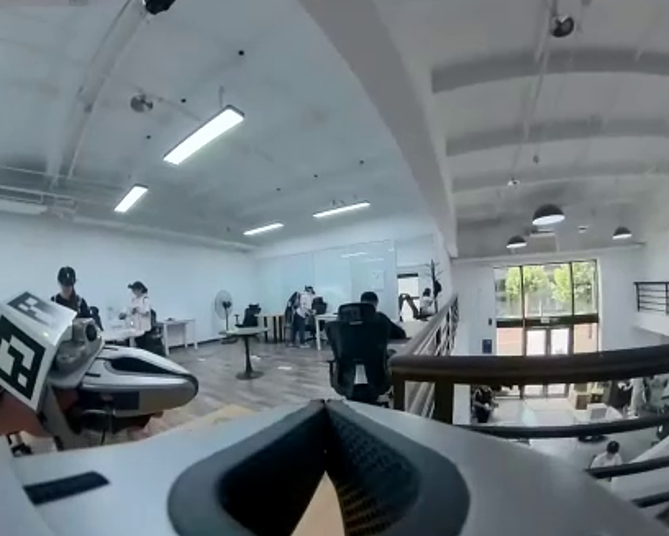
Input: The spot at pixel (312, 53) vs the spot at pixel (463, 299): is the first one nearer the camera?
Output: yes
Input: I'd like to know which is nearer the camera: the spot at pixel (212, 315) or the spot at pixel (297, 113).
Output: the spot at pixel (297, 113)
Input: What depth does the camera see the spot at pixel (286, 184) at?
Output: 5.69 m
Input: From where the camera is, is the spot at pixel (273, 307) the more distant one compared to the spot at pixel (143, 171)?
Output: yes
Input: Please compute the straight-line distance between the spot at pixel (286, 184) and the spot at pixel (463, 299).
Output: 6.01 m
